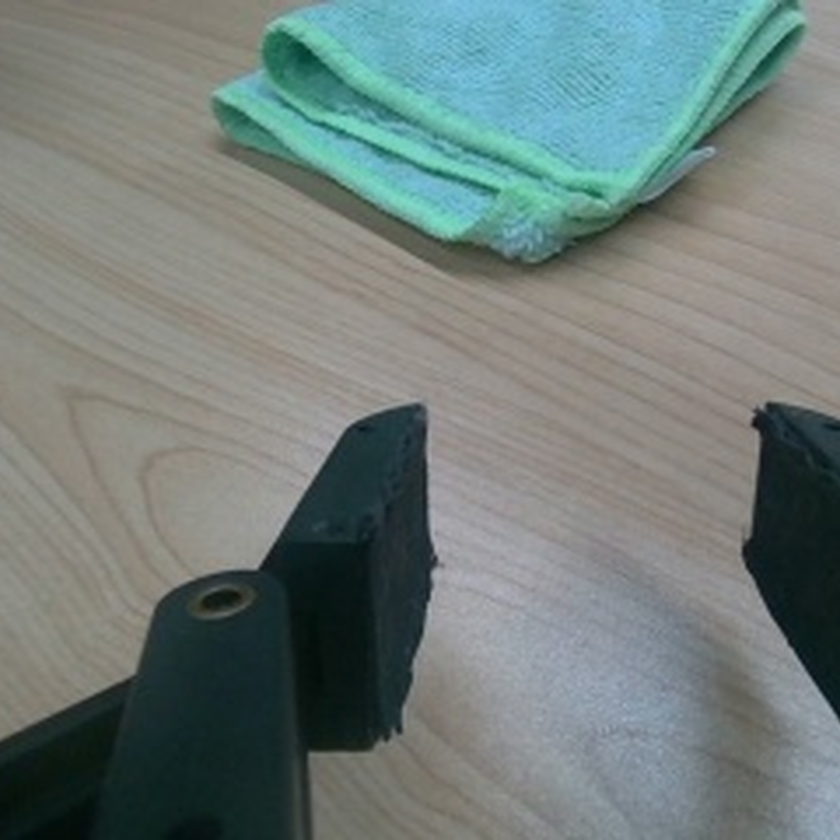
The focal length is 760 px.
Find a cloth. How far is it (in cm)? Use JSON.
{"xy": [509, 117], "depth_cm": 18.9}
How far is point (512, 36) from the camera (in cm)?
20.4
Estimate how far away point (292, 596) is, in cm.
6.9
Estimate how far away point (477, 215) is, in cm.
17.8
